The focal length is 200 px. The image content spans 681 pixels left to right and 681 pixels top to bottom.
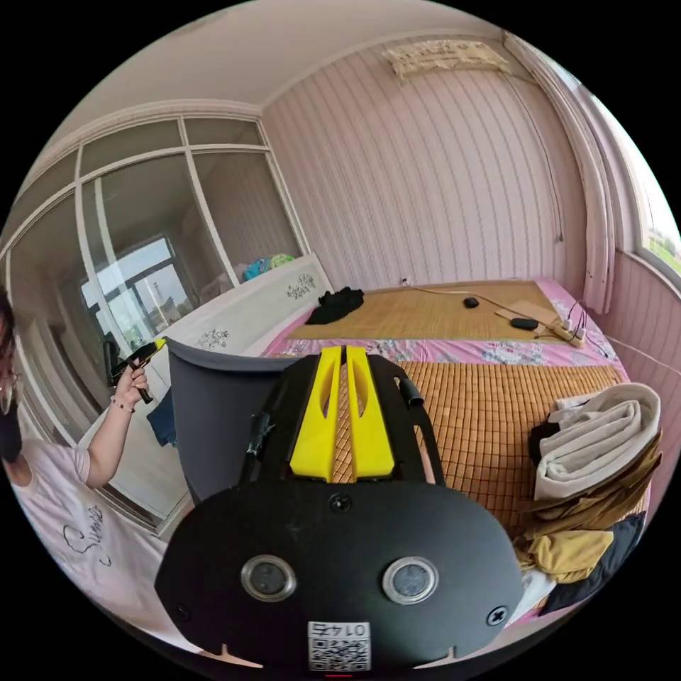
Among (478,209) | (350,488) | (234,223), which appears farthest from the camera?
(234,223)

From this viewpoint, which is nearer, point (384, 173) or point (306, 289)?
point (384, 173)

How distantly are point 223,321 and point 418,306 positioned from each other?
4.965ft

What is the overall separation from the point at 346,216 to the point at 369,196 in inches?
12.14

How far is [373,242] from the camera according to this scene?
1.79 metres

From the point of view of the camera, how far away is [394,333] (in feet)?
4.06

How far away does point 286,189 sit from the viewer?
5.734 ft

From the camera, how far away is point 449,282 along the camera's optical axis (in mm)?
1657

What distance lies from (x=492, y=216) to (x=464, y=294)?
2.519ft

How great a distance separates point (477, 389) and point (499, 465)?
331 mm

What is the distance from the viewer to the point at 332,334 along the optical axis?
1492mm

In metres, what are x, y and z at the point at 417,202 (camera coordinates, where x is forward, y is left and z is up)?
(1.383, -0.692, 1.269)

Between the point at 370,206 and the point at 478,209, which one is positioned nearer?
the point at 478,209

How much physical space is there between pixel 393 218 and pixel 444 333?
1.22 m

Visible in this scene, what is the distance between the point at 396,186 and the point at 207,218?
1622 mm

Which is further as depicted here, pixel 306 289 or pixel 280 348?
pixel 306 289

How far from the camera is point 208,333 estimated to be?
129.1 cm

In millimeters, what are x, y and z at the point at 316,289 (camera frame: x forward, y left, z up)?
(2129, 242, 654)

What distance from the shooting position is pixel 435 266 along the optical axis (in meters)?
1.65

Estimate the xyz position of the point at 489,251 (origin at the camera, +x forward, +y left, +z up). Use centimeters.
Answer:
(132.2, -132.1, 84.6)

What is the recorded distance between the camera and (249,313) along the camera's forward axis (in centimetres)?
155.2

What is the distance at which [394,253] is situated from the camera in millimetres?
1766

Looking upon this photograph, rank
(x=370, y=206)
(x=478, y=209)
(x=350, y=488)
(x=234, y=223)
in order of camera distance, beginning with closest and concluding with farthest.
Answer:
(x=350, y=488)
(x=478, y=209)
(x=370, y=206)
(x=234, y=223)
